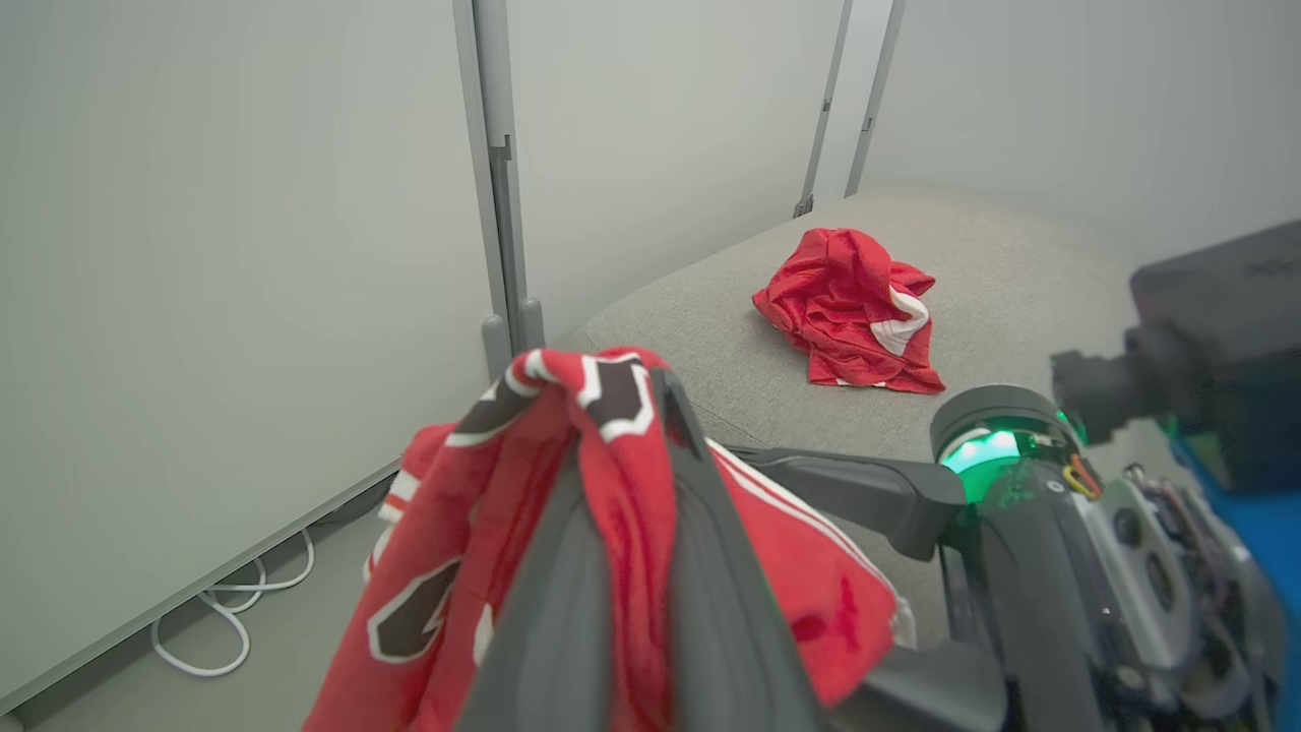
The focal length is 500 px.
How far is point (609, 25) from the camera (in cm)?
73.9
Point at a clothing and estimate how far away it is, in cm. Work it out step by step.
Location: (838, 301)
Endpoints: (752, 299), (929, 314)
Size in the image = √((929 − 752)² + (314 − 299)²) = 178 px
Actual size ≈ 16.9 cm
Distance from the camera = focal length × actual size ÷ size in the image = 500 × 16.9 ÷ 178 = 47.5 cm
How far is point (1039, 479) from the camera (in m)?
0.129
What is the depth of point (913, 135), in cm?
127.0
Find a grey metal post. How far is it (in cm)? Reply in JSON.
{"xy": [856, 166], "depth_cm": 143.3}
